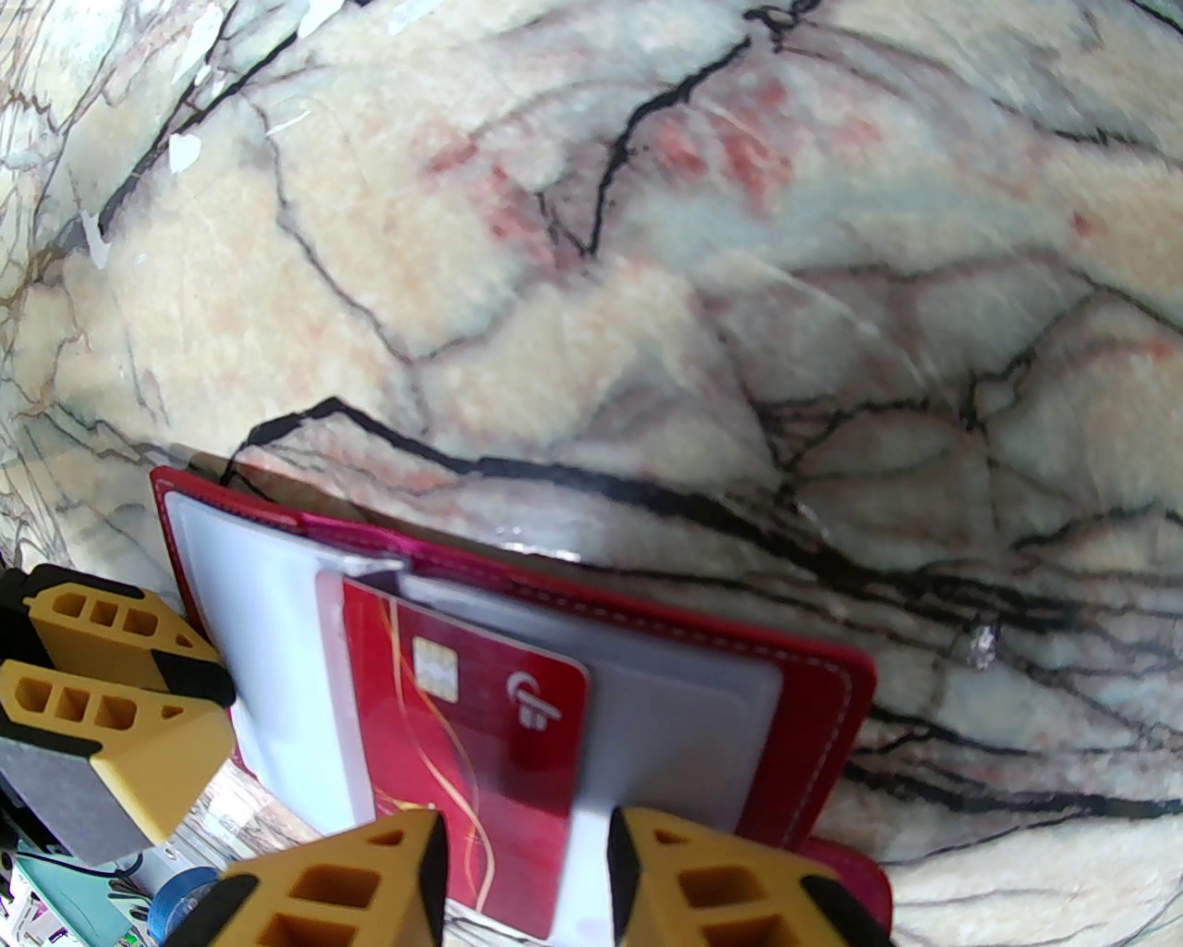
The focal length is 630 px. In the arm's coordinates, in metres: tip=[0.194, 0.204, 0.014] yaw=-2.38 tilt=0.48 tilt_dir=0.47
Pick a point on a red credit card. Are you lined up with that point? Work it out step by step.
Red credit card: pixel (469, 718)
Going straight down, the gripper lands at: (562, 765)
Error right in the image ≈ -0.018 m
Error up in the image ≈ 0.003 m
Image right, in the arm's axes = (cos(yaw), sin(yaw)) = (cos(-2.38), sin(-2.38)) = (-0.724, -0.690)
Image up, in the arm's axes = (-sin(yaw), cos(yaw)) = (0.690, -0.724)
Move = error right × image right + error up × image up = -0.018 × (-0.724, -0.690) + 0.003 × (0.690, -0.724) = (0.015, 0.010) m
New position = tip + move = (0.194, 0.204) + (0.015, 0.010) = (0.209, 0.214) m
Length of the move = √(0.015² + 0.010²) = 0.018 m
Lined up (within 0.02 m)? 0.018 < 0.02, so yes
